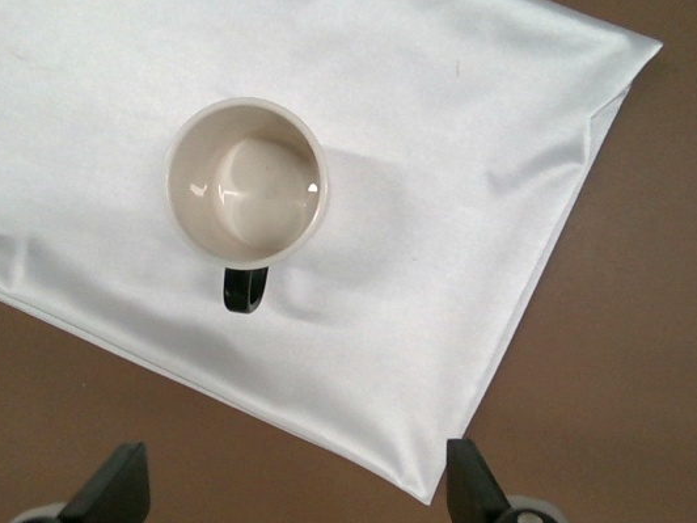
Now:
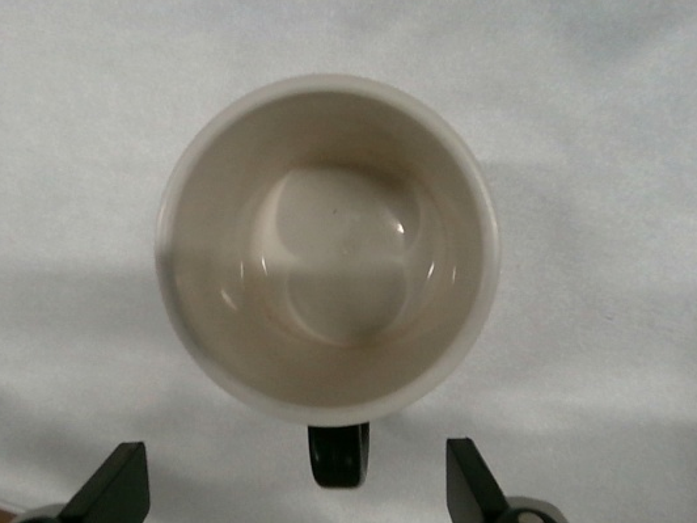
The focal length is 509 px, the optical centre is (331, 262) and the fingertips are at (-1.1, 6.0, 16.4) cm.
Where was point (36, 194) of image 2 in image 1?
[82, 122]
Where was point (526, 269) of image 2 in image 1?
[372, 222]
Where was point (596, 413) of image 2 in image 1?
[397, 312]
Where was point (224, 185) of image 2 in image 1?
[203, 141]
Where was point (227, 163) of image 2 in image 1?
[206, 130]
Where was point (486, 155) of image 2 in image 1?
[362, 151]
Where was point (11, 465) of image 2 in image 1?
[44, 287]
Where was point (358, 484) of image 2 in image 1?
[248, 311]
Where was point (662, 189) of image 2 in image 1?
[456, 190]
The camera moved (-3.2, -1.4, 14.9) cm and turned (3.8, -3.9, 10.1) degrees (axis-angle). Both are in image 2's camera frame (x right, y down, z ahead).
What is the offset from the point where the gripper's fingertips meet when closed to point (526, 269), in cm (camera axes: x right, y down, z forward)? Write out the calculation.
Same point in image 1: (372, 222)
Lens distortion: small
Corrected for the turn = (372, 222) rotated by (-3.8, 3.9, -10.1) degrees = (402, 246)
Disparity in x = 402 − 526 = -124 px
Pixels from centre = 402 − 331 = 71 px
Depth = (focal length × move right − pixels from centre × move ahead) ÷ disparity = (509 × (-3.2) − 71 × 14.9) ÷ (-124) = (-1628.8 − 1057.9) ÷ (-124) = -2686.7 ÷ (-124) = 21.7 cm
Right of the camera = (x − centre x) × depth ÷ focal length = (526 − 331) × 21.7 ÷ 509 = 8.3 cm
Down from the camera = (y − centre y) × depth ÷ focal length = (269 − 262) × 21.7 ÷ 509 = 0.3 cm
From the fingertips = (right, down, depth) − fingertips = (8.3, 0.3, 21.7) − (-1.1, 6.0, 16.4) = (9.4, -5.7, 5.3) cm
Between the fingers? no
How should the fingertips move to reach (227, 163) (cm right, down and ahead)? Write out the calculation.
Same point in image 1: (206, 130)
Lens distortion: small
Corrected for the turn = (206, 130) rotated by (-3.8, 3.9, -10.1) degrees = (226, 187)
Disparity in y = 187 − 163 = 24 px
Pixels from centre = 187 − 262 = -75 px
Depth = (focal length × move down − pixels from centre × move ahead) ÷ disparity = (509 × (-1.4) − (-75) × 14.9) ÷ 24 = (-712.6 − (-1117.5)) ÷ 24 = 404.9 ÷ 24 = 16.9 cm
Right of the camera = (x − centre x) × depth ÷ focal length = (227 − 331) × 16.9 ÷ 509 = -3.5 cm
Down from the camera = (y − centre y) × depth ÷ focal length = (163 − 262) × 16.9 ÷ 509 = -3.3 cm
From the fingertips = (right, down, depth) − fingertips = (-3.5, -3.3, 16.9) − (-1.1, 6.0, 16.4) = (-2.4, -9.3, 0.5) cm
Between the fingers? no
